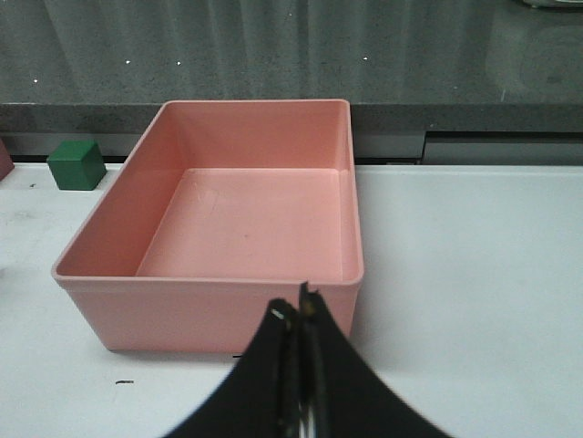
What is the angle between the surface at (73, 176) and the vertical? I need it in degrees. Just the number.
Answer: 1
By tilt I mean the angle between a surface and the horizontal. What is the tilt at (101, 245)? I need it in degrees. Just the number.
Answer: 87
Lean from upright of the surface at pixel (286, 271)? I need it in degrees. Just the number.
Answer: 90
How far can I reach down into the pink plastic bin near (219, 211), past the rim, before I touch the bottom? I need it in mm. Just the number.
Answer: 98
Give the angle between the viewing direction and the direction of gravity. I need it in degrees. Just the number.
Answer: 51
